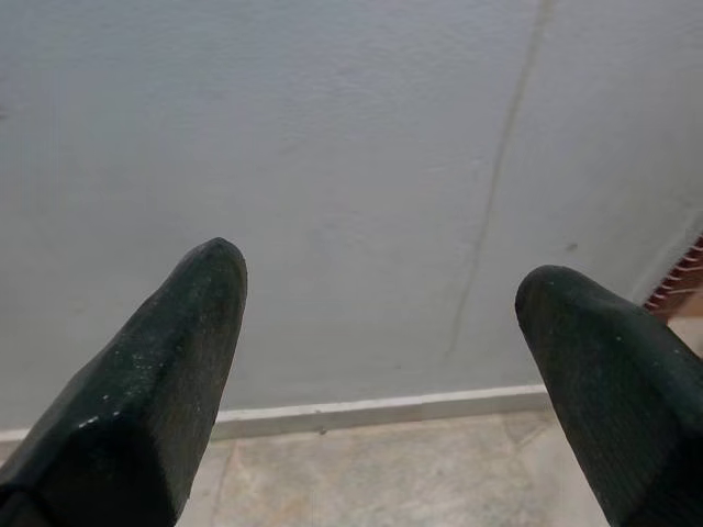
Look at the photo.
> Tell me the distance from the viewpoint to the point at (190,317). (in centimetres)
approx. 7.0 centimetres
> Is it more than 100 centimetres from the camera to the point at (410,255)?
no
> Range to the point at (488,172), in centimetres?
approx. 47.9 centimetres
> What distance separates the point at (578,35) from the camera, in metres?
approx. 0.386 metres
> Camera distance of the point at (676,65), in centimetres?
approx. 41.2 centimetres
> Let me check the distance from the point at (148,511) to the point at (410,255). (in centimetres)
approx. 50.5 centimetres
